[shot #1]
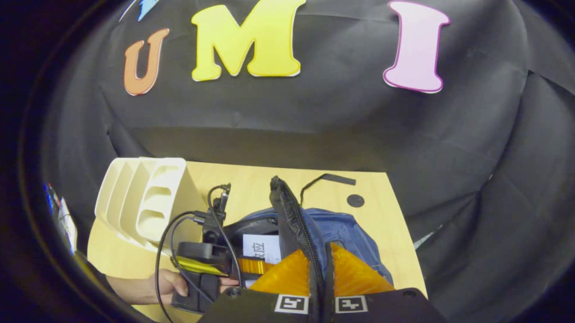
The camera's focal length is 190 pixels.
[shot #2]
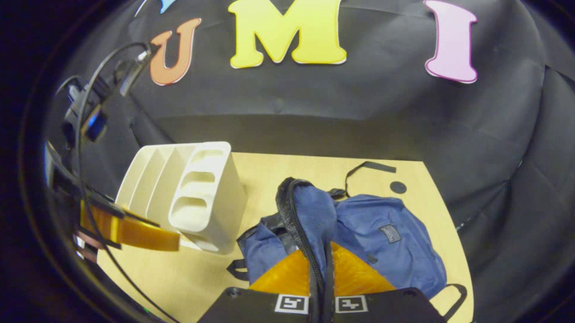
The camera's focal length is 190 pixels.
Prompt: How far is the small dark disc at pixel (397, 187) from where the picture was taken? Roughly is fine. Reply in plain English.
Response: Measured from the camera, the small dark disc at pixel (397, 187) is 52 centimetres away.

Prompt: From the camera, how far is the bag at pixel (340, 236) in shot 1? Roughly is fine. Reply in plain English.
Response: The estimated depth of the bag at pixel (340, 236) in shot 1 from the camera is 42 centimetres.

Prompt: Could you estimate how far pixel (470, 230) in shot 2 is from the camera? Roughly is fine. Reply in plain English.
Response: The camera sees pixel (470, 230) in shot 2 at a depth of 56 centimetres.

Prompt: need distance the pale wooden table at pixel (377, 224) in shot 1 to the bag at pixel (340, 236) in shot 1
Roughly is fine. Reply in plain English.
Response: Going straight from the pale wooden table at pixel (377, 224) in shot 1 to the bag at pixel (340, 236) in shot 1 covers 13 centimetres.

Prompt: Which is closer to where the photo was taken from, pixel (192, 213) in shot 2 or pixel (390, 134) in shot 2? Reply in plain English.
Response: Checking pixel (192, 213) in shot 2 against pixel (390, 134) in shot 2, the one with less depth is pixel (192, 213) in shot 2.

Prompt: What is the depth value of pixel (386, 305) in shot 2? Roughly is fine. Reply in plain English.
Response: Measured from the camera, pixel (386, 305) in shot 2 is 5 centimetres away.

